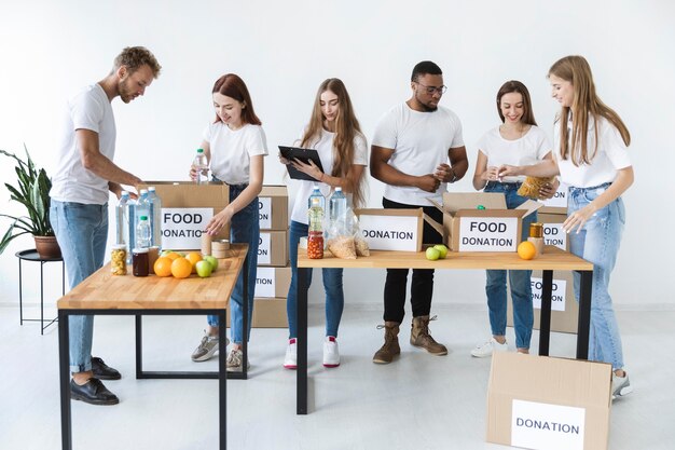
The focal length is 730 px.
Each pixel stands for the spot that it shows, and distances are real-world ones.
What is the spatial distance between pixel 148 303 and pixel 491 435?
4.79ft

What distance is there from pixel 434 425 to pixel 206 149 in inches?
67.5

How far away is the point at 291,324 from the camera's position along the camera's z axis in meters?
3.82

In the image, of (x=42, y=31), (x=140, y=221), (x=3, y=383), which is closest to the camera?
(x=140, y=221)

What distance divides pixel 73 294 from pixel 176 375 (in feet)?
4.33

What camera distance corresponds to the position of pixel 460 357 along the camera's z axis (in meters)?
4.02

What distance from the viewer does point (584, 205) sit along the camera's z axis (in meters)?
3.19

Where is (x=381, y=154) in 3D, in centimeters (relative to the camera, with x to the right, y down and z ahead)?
(23, -36, 380)

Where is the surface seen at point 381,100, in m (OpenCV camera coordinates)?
(0.30, -0.84, 4.98)

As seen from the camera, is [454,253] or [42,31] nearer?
[454,253]

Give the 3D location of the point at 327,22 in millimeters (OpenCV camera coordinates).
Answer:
(-68, -1354, 4895)

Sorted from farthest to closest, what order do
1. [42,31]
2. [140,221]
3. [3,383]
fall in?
[42,31]
[3,383]
[140,221]

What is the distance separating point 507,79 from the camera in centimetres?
498

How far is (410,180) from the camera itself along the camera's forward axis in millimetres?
3719

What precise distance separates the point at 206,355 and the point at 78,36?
2359 millimetres

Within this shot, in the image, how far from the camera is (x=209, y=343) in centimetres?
390

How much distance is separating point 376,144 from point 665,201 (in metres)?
2.51

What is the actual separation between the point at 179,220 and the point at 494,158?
1753 mm

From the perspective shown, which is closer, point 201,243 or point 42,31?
point 201,243

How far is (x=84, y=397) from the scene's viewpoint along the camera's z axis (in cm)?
325

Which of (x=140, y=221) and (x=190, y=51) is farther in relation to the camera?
(x=190, y=51)

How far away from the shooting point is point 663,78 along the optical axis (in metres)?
5.04

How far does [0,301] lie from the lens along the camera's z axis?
16.4 ft
